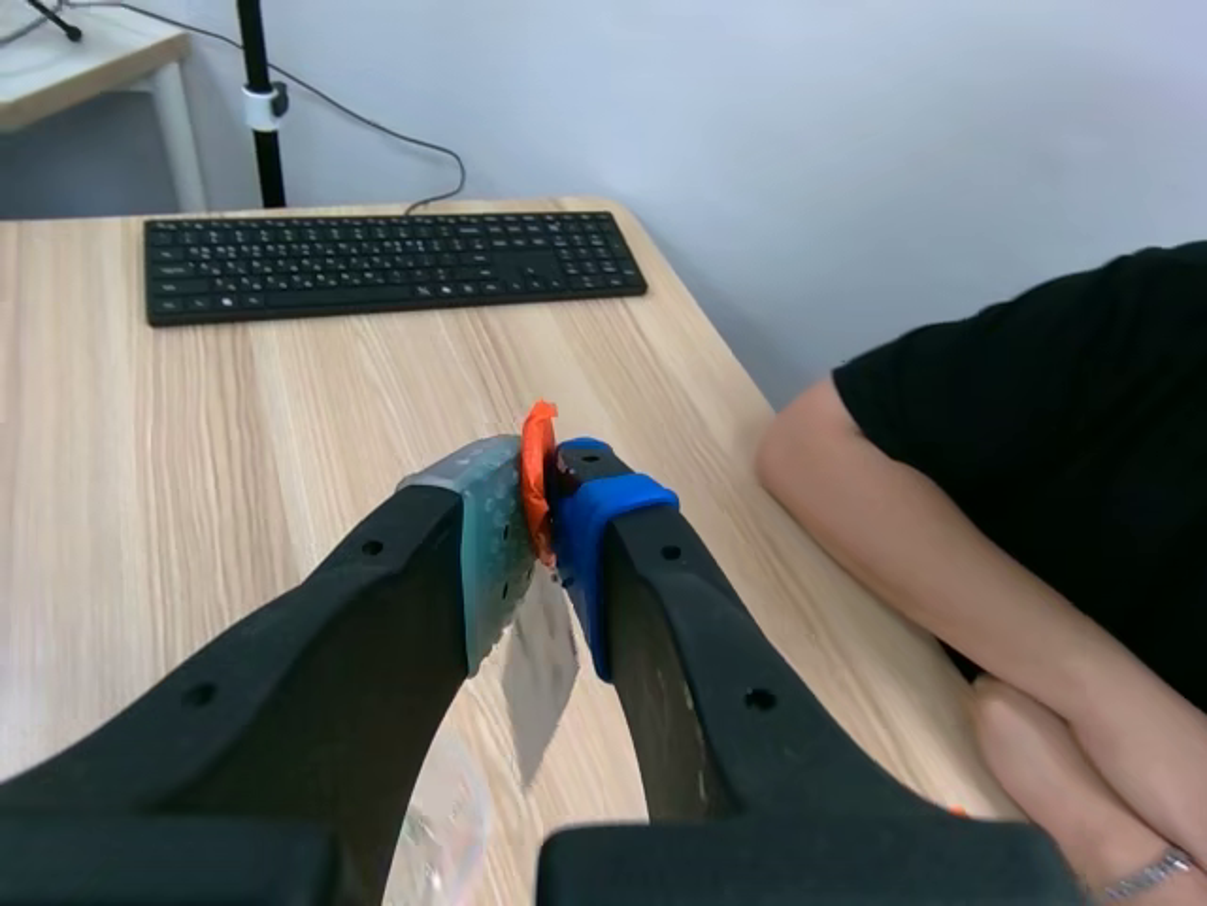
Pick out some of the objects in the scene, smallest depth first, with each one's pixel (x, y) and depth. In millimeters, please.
clear plastic object: [438, 857]; 366 mm
black keyboard: [198, 270]; 573 mm
black metal pole: [268, 151]; 679 mm

